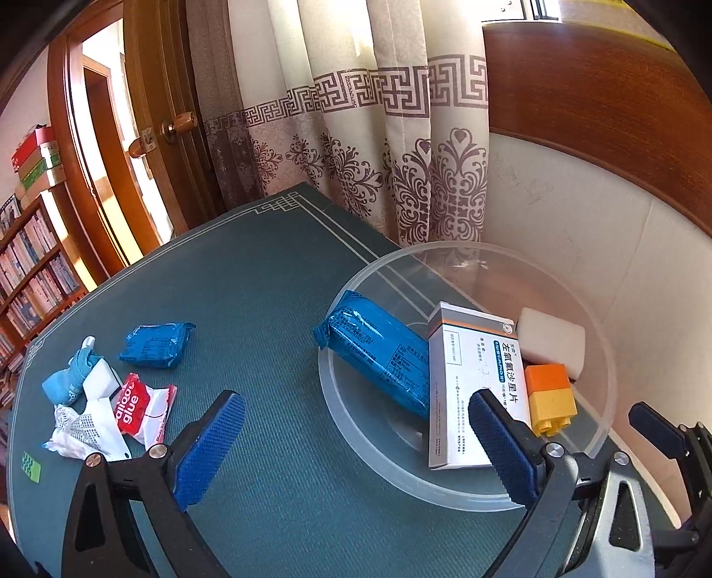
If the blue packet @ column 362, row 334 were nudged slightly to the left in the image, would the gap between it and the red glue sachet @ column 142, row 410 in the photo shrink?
yes
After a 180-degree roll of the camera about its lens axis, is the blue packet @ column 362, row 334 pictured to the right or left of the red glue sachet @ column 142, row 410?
left
